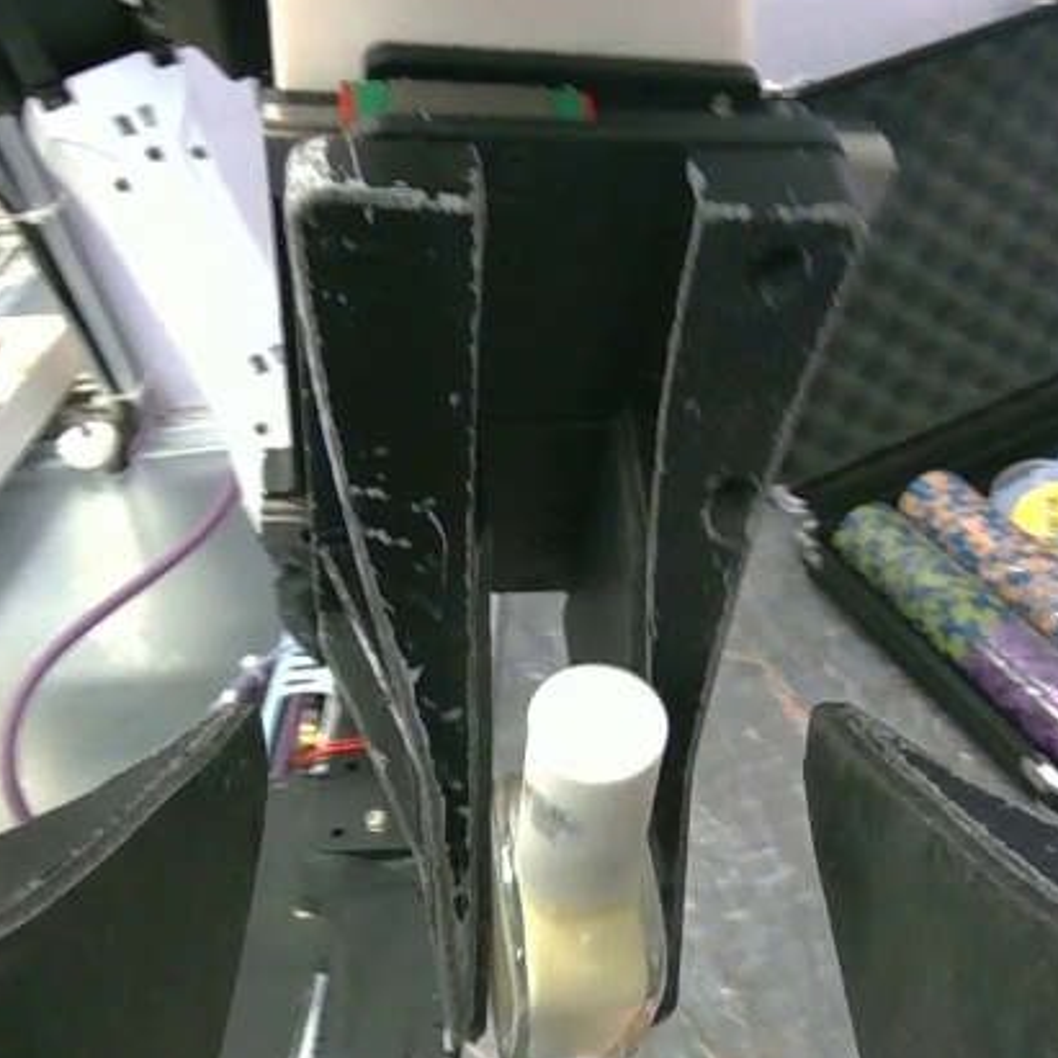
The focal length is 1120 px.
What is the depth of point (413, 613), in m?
0.15
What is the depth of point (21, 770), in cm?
61.3
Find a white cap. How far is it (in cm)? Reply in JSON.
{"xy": [598, 722], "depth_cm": 12.4}
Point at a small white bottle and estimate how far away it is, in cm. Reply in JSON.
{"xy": [575, 979], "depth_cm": 14.1}
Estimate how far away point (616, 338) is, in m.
0.15
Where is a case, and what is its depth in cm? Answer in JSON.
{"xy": [1023, 343], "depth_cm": 64.3}
